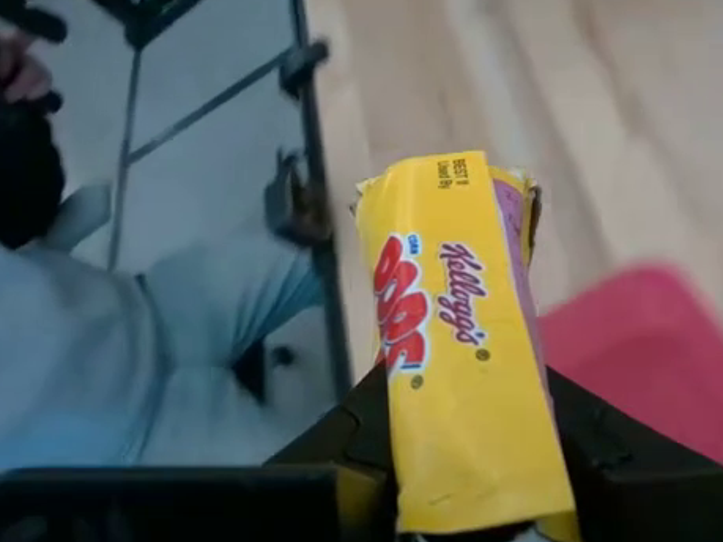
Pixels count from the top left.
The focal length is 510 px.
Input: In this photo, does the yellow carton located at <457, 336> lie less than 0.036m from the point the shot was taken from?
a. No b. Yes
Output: a
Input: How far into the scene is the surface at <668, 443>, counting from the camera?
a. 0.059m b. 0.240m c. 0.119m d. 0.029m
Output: a
